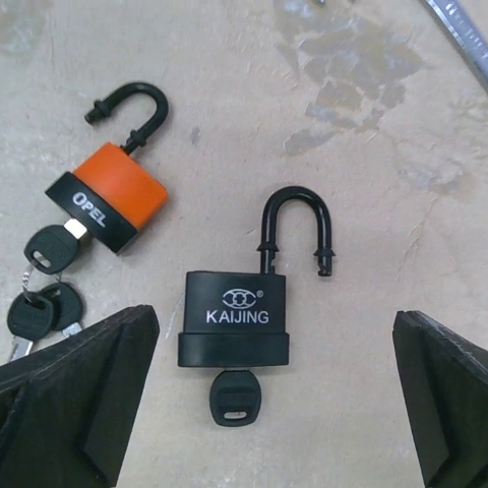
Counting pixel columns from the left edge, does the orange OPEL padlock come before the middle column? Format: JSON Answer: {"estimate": "yes"}
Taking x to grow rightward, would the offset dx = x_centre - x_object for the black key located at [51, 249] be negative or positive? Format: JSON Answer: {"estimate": "positive"}
